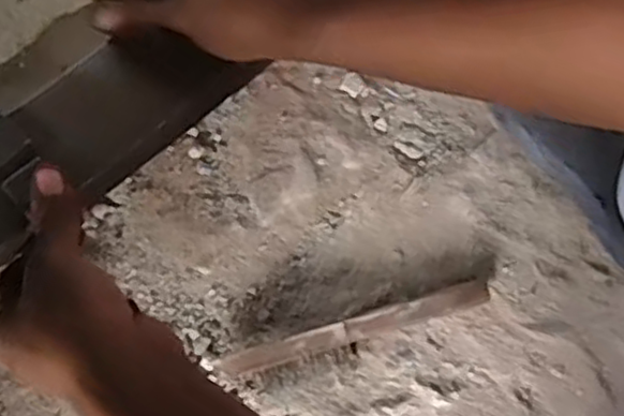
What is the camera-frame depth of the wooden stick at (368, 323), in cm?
63.6
